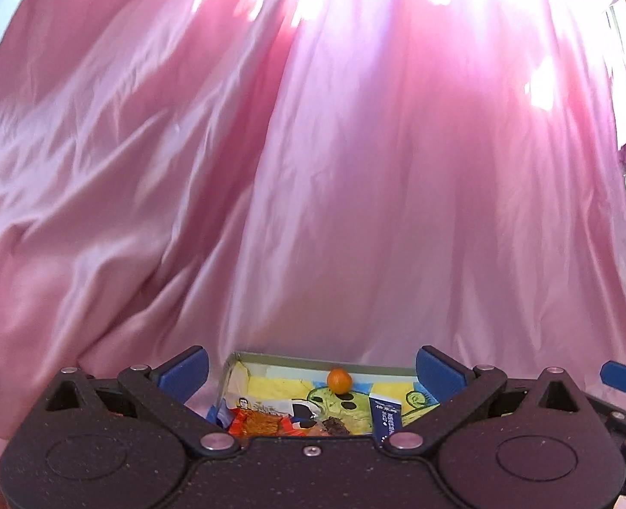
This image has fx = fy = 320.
Operator: Estimate the distance that separates the spot at [231, 243] and the shallow grey-rimmed box near [291, 359]. Measure in inches.
Robot: ~6.8 inches
Operator: Do you have the orange-red packet in sight? Write 1 for yes and 0 for no.
Robot: 1
Operator: Kindly provide the distance between the spot at [308, 370] and the spot at [295, 18]. Measure in inches.
Robot: ~19.7 inches
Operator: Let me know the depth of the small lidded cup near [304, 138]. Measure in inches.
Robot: no small lidded cup visible
